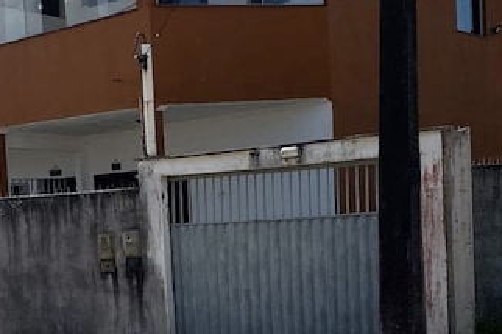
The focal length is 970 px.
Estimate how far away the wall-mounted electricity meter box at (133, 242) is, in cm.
1135.2
